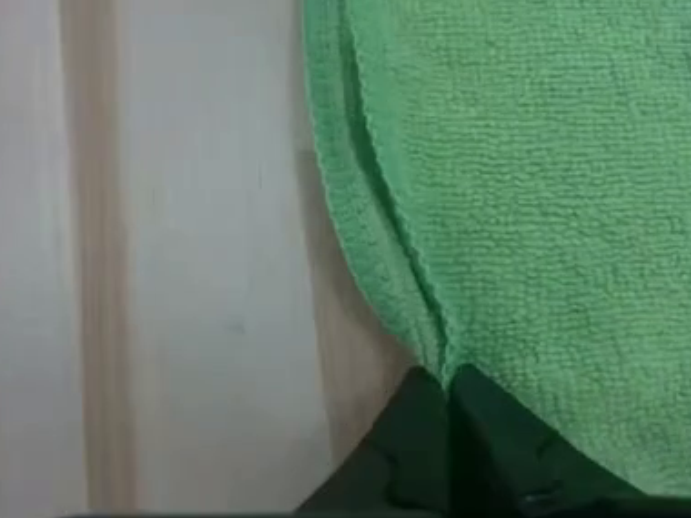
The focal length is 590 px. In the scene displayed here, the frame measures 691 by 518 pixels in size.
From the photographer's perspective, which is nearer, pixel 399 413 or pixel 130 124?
pixel 399 413

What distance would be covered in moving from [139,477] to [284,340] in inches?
1.25

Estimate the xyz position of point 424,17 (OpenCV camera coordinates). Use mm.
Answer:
(15, -47, 116)

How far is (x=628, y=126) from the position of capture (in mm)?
113

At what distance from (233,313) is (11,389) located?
3.7cm

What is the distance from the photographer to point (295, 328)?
0.10m

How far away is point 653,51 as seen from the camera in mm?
117

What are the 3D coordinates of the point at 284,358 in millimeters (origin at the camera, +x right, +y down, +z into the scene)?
(-10, 17, 100)

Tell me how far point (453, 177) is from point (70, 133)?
6.7 cm

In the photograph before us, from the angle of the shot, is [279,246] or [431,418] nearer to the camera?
[431,418]

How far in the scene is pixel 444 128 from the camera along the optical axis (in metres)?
0.11

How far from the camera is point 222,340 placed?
0.10 meters

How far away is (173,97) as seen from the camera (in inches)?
4.16

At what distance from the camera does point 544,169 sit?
0.362 feet

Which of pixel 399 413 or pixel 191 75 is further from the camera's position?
pixel 191 75

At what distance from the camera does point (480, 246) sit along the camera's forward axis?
0.11 metres

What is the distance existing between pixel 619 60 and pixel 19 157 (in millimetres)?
112

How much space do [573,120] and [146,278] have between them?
0.08 m

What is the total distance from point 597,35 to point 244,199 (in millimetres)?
76

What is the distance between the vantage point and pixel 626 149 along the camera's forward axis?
0.367ft

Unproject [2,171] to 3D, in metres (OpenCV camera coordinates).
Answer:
(-0.057, -0.014, 0.102)
